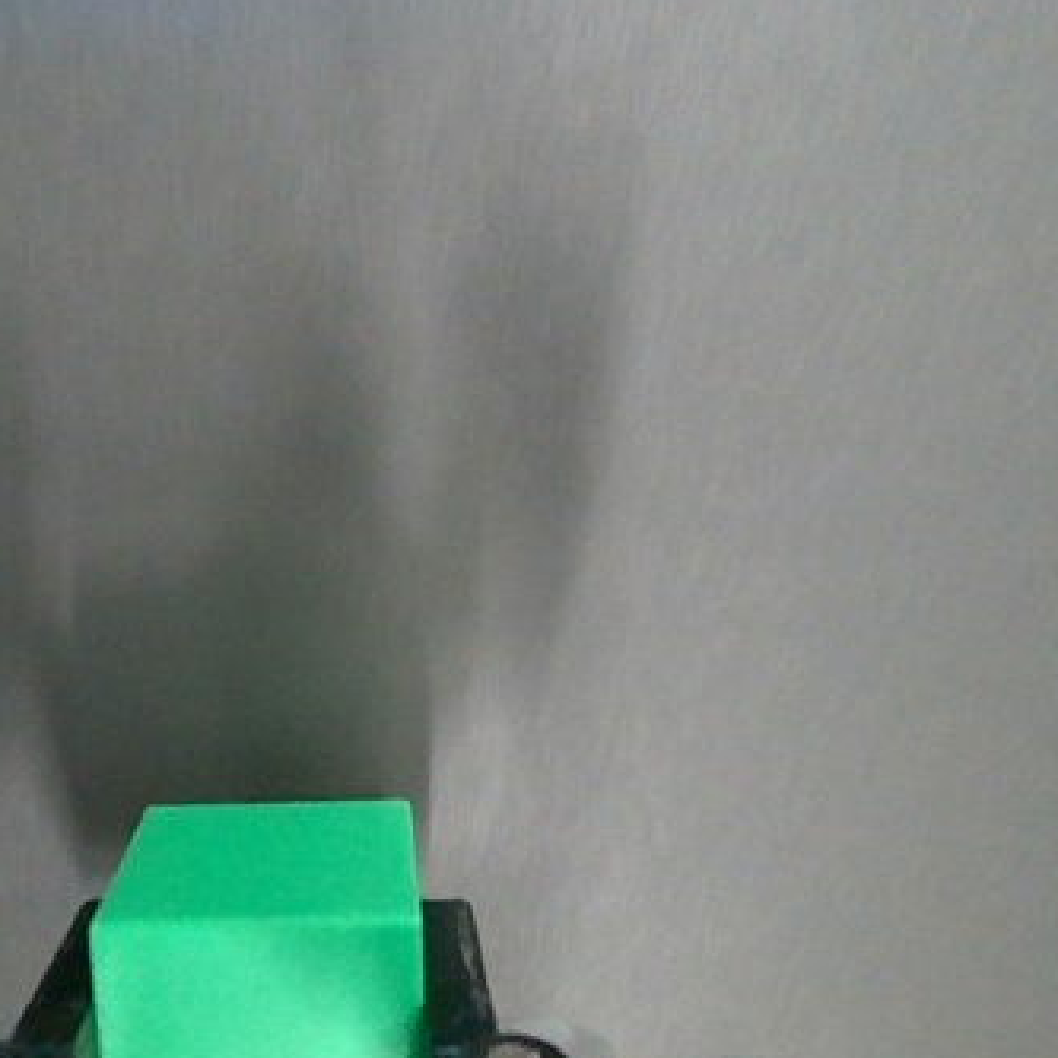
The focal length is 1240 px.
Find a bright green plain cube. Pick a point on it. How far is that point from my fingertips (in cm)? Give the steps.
Where the fingertips would meet: pixel (279, 1025), depth ~ 16.4 cm
Bright green plain cube: pixel (258, 929), depth ~ 12.4 cm
Ahead = object depth - fingertip depth = 12.4 - 16.4 = -4.0 cm
Right of the fingertips ~ 0.1 cm
Down from the fingertips ~ -2.5 cm
Distance = sqrt(ahead**2 + right**2 + down**2) = sqrt((-4.0)**2 + 0.1**2 + (-2.5)**2) = 4.7 cm
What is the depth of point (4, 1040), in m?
0.125
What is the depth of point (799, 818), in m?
0.181
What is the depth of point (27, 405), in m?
0.160
